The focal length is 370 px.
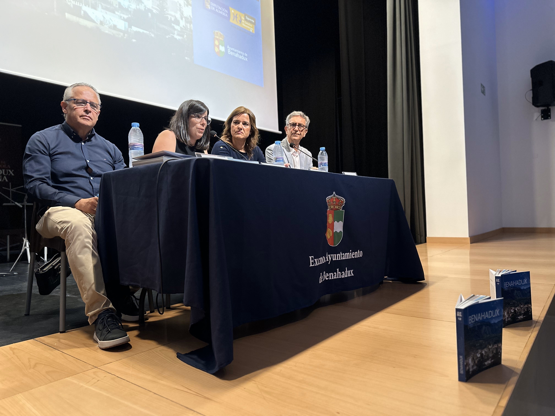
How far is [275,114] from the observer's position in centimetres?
473

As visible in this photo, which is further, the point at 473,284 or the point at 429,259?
the point at 429,259

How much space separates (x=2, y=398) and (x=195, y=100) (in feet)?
5.03

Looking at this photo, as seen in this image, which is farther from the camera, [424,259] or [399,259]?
[424,259]

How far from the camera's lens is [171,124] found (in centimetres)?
207

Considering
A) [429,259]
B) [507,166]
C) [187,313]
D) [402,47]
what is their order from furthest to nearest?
[507,166], [402,47], [429,259], [187,313]

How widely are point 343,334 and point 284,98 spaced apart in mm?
5035

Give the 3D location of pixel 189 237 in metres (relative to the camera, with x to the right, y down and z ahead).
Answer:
(-0.25, 0.08, 1.07)

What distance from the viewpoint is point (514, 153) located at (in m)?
5.17

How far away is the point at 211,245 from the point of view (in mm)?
1059

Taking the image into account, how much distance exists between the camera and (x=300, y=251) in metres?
1.45

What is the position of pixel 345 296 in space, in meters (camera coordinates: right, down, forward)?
(0.35, 0.46, 1.95)

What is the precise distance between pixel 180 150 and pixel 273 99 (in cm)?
294

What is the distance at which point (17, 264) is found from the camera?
12.8 ft

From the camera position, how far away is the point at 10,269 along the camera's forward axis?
11.5 ft

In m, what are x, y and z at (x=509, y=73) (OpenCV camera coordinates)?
(3.19, -1.86, 5.16)

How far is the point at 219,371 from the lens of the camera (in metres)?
1.06

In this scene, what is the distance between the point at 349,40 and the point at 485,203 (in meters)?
2.66

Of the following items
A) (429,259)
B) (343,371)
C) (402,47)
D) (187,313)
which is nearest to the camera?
(343,371)

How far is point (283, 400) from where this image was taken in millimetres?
885

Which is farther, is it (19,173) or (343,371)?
(19,173)

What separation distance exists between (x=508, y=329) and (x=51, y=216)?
1.74 meters

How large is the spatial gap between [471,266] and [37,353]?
253 cm
